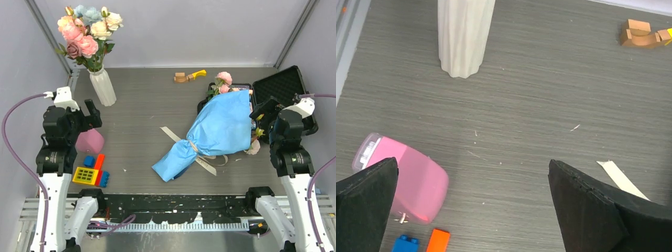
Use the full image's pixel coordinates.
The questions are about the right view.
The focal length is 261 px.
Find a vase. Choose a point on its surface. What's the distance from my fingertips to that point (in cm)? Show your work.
Where the fingertips would meet: pixel (471, 164), depth ~ 14.9 cm
Vase: pixel (466, 29), depth ~ 36.7 cm
Forward = object depth - fingertip depth = 36.7 - 14.9 = 21.8 cm
Right of the fingertips ~ -1.3 cm
Down from the fingertips ~ -16.4 cm
Total distance = sqrt(forward**2 + right**2 + down**2) = sqrt(21.8**2 + (-1.3)**2 + (-16.4)**2) = 27.3 cm
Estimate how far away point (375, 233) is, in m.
0.118
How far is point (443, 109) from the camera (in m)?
0.467
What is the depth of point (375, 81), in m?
0.470
